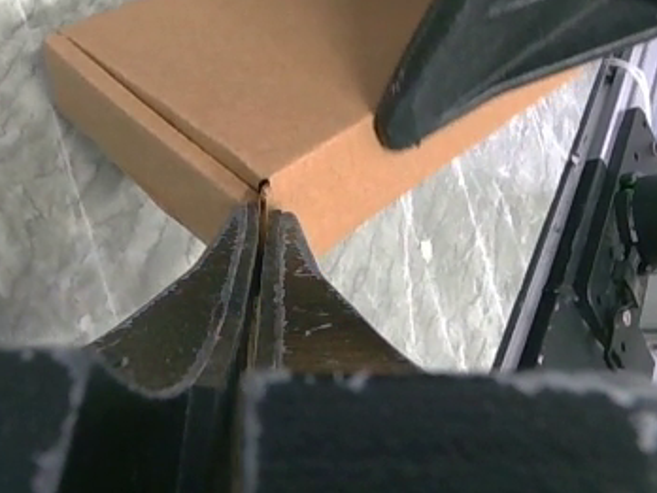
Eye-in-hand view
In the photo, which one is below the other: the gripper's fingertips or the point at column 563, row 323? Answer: the point at column 563, row 323
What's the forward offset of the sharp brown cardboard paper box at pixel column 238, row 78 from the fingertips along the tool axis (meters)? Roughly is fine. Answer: about 0.04 meters
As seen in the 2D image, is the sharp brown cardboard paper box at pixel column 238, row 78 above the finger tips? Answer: yes
